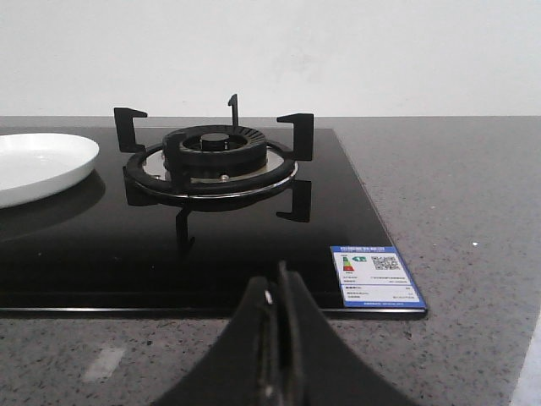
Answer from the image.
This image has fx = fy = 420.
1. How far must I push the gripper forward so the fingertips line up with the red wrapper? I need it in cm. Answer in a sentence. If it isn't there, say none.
none
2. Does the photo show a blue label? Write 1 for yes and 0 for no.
1
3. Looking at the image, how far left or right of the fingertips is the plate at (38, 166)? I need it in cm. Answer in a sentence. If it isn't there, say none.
I'd say 25.0 cm left.
